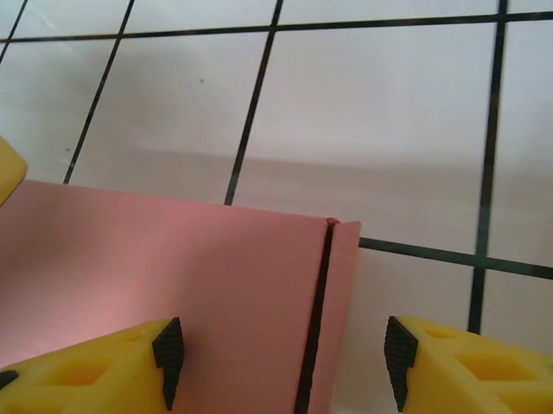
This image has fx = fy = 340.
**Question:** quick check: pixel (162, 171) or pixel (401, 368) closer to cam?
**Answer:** Pixel (401, 368)

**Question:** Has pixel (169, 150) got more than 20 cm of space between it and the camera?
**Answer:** No

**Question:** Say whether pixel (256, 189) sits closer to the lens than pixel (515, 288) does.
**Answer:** No

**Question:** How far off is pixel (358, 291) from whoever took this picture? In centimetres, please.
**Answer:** 12.5 cm

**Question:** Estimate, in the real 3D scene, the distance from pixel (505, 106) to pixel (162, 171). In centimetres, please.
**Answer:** 14.9 cm

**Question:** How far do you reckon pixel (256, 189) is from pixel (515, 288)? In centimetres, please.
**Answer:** 10.1 cm

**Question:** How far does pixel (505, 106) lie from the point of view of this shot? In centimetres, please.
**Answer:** 12.7 cm

